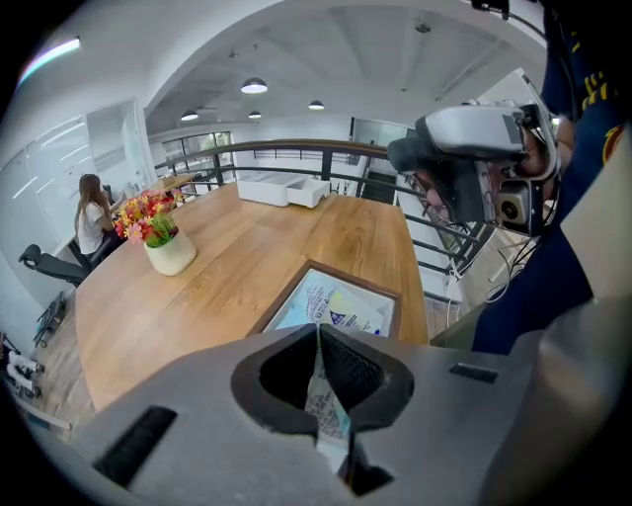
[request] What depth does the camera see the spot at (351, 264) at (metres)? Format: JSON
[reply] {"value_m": 0.323}
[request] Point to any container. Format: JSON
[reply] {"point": [287, 295]}
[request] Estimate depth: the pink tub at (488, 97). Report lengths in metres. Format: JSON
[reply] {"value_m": null}
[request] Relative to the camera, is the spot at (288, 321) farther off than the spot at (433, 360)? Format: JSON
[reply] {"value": true}
